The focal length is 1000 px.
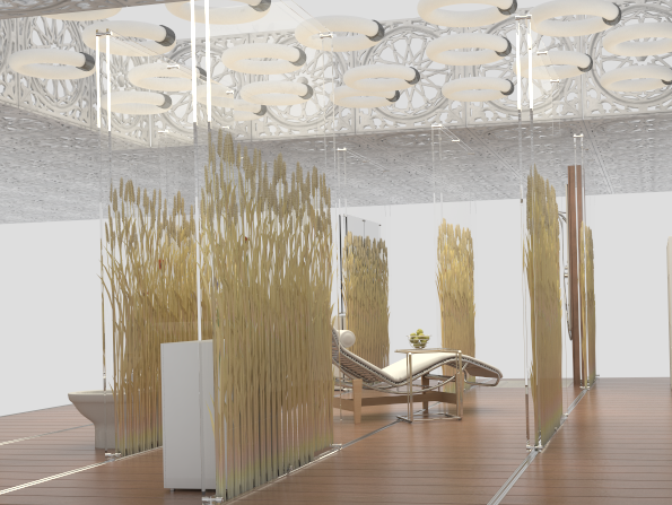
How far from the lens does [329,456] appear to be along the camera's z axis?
19.5ft

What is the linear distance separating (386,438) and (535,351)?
134 cm

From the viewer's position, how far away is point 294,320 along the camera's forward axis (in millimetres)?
5506

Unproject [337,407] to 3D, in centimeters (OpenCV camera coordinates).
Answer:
(1, 95, 615)

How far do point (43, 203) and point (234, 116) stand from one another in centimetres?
1350

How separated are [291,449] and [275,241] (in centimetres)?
112

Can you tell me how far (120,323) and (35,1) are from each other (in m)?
2.04

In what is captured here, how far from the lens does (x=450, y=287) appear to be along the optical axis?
9.59 m

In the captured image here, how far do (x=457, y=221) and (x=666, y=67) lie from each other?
267cm

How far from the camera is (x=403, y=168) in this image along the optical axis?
13.8 metres

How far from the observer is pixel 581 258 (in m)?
9.91

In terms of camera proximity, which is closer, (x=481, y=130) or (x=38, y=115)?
(x=38, y=115)

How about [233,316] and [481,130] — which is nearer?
[233,316]

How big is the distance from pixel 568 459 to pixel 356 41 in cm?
413

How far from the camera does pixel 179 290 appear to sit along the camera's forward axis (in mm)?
6976

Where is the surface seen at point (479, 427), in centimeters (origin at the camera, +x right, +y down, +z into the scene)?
(103, 126, 712)

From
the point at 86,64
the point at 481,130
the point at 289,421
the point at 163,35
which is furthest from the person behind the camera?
the point at 481,130

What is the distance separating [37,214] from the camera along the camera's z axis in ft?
62.8

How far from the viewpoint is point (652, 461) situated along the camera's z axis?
5.30 metres

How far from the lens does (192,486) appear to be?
16.2ft

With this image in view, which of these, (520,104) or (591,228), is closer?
(520,104)

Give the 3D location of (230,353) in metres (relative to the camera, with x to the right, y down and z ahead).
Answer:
(-0.48, 0.47, 4.70)

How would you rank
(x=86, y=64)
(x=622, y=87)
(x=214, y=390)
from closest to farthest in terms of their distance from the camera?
(x=214, y=390) → (x=86, y=64) → (x=622, y=87)
